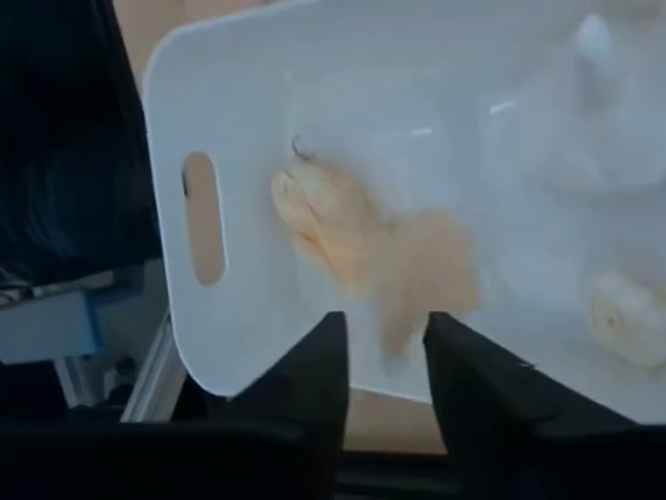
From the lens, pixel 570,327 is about 18.3 cm away.
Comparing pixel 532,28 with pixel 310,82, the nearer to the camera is pixel 532,28.
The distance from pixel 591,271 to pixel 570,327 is 2.5 cm.
